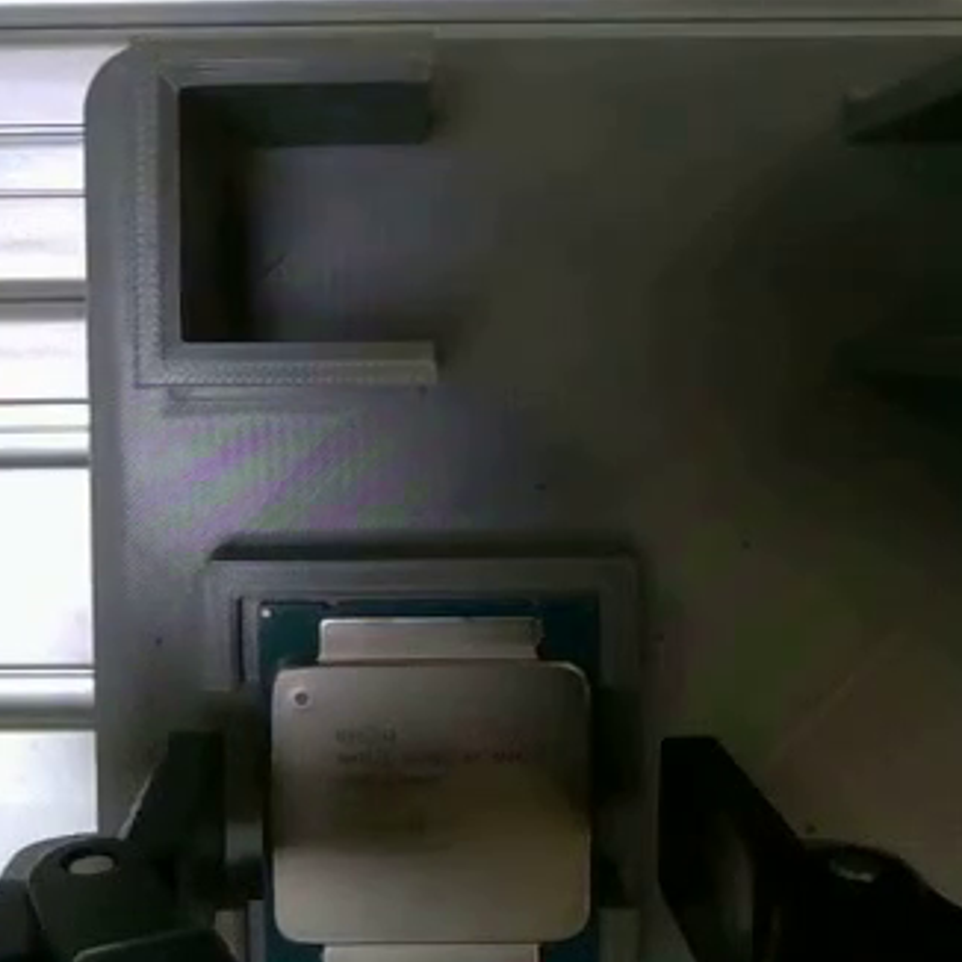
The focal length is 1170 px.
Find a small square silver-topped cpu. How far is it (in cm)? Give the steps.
Pixel: (432, 821)
Edges: (270, 802), (588, 802)
Size in pixels = 588 - 270 = 318 px
True size ≈ 4.1 cm
Depth = focal length · true size / size in pixels = 1170 · 4.1 / 318 = 15.1 cm
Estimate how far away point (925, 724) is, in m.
0.164
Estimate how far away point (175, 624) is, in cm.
16.3
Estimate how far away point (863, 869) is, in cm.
10.3
